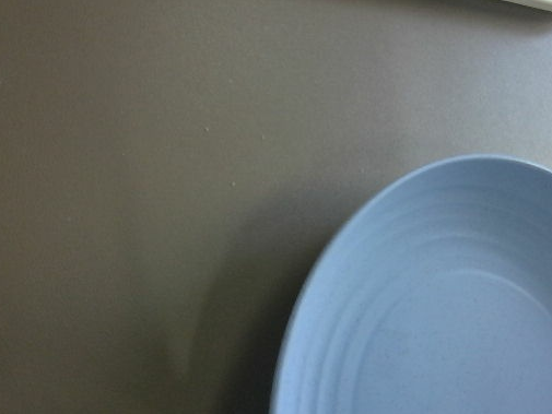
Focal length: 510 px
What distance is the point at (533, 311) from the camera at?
Estimated at 24.3 cm.
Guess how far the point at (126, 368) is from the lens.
It's 16.8 cm away.
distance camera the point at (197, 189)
19.0 cm from the camera.
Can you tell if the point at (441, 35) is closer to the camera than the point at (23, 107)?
No
